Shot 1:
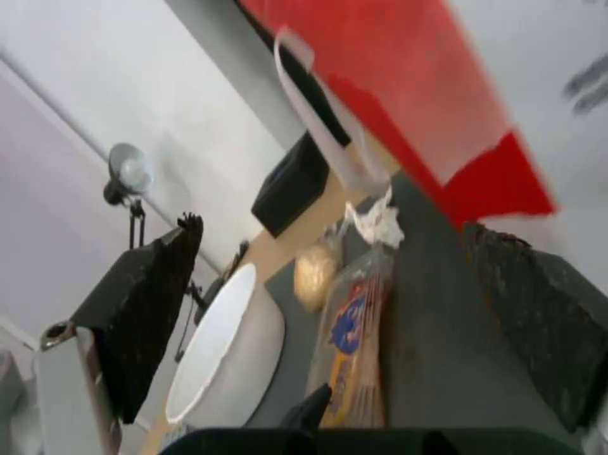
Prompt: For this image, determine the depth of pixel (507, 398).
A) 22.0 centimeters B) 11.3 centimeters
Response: A)

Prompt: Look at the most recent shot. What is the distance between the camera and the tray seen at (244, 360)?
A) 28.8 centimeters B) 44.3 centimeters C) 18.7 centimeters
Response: B)

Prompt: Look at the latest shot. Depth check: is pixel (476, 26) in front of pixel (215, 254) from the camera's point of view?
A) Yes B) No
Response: A)

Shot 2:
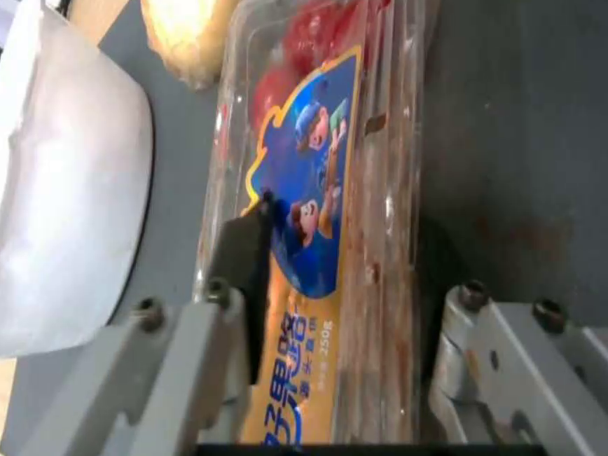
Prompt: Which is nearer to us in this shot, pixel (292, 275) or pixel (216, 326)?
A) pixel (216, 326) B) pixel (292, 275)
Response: A)

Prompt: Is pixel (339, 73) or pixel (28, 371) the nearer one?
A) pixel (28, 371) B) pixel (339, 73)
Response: B)

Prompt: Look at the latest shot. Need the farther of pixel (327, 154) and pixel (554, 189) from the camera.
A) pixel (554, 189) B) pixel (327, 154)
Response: B)

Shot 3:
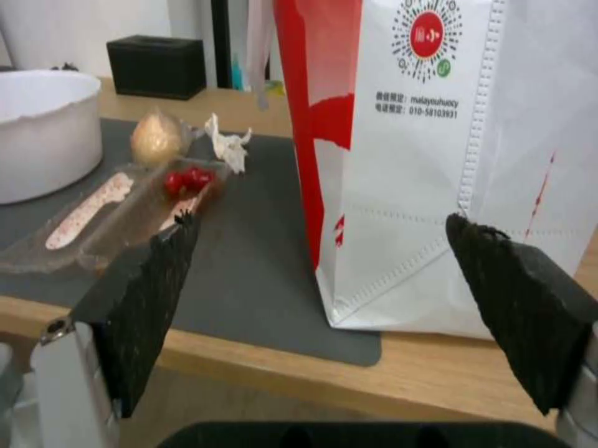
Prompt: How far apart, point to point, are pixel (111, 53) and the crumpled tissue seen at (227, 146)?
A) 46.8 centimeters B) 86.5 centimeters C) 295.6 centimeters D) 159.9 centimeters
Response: A)

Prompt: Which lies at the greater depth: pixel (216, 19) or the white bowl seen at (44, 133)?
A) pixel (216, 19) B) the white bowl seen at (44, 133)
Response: A)

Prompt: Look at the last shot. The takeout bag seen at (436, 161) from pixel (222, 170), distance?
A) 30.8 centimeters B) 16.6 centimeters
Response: A)

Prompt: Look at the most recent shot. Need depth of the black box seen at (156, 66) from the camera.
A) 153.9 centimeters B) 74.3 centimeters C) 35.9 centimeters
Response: B)

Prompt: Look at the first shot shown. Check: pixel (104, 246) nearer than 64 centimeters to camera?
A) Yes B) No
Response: B)

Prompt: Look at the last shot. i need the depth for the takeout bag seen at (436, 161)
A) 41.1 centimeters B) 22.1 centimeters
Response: B)

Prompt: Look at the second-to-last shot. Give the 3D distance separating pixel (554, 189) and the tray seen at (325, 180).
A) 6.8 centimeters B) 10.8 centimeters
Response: A)

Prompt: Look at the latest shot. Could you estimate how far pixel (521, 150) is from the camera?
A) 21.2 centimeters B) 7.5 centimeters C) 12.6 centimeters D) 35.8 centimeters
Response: A)

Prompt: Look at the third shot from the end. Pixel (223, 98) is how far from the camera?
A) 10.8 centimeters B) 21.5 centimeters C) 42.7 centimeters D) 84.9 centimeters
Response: D)

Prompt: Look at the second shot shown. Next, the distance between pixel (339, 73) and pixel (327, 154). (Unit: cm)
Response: 2.2 centimeters

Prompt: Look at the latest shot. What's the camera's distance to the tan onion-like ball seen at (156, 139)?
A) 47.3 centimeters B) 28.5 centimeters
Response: A)

